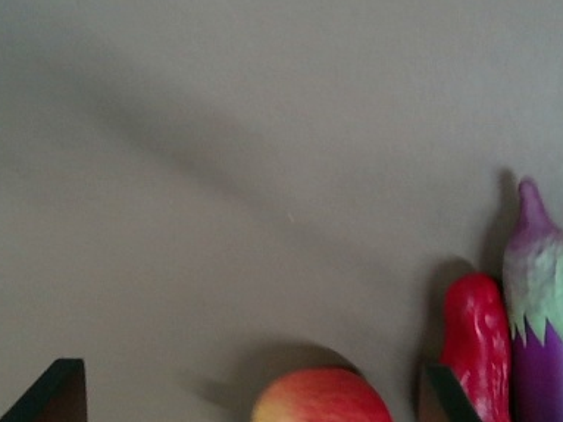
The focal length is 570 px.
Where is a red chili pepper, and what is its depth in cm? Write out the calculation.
Pixel: (477, 350)
Endpoints: (441, 353), (510, 352)
Apparent size = √((510 - 441)² + (353 - 352)²) = 69 px
Physical size ≈ 3.4 cm
Depth = focal length × physical size / apparent size = 570 × 3.4 / 69 = 28.1 cm
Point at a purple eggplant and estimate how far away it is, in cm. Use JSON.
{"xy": [544, 300], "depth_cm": 26.8}
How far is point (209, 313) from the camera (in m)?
0.315
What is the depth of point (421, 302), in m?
0.308
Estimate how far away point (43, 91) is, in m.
0.290
